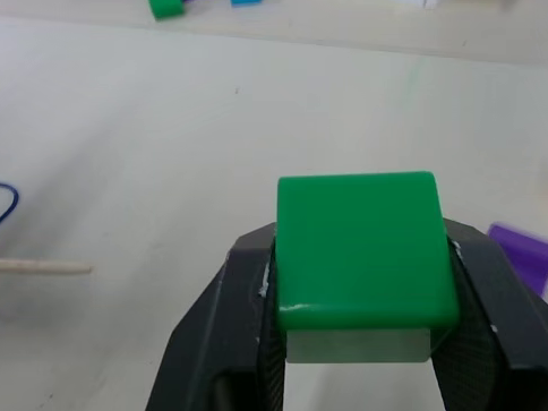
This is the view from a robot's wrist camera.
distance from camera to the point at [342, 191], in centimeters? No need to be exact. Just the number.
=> 8
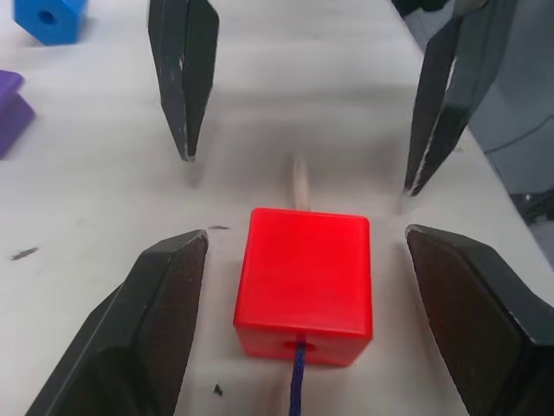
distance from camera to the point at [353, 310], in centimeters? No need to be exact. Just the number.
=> 7
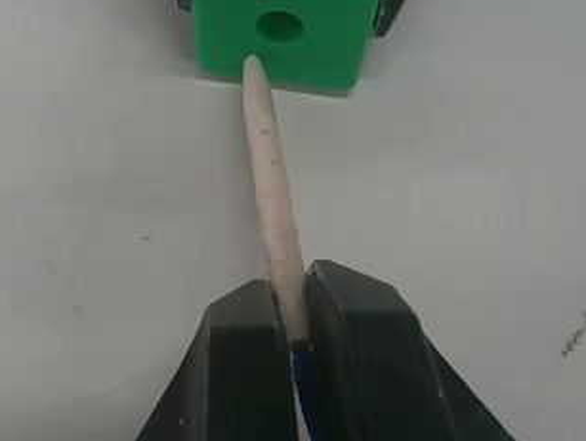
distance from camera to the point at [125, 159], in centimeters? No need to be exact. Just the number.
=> 13
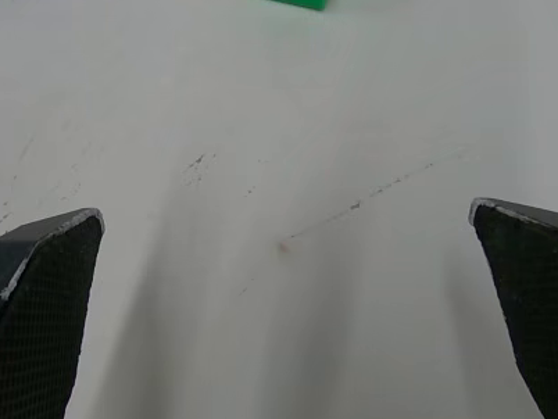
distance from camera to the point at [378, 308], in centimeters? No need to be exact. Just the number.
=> 13
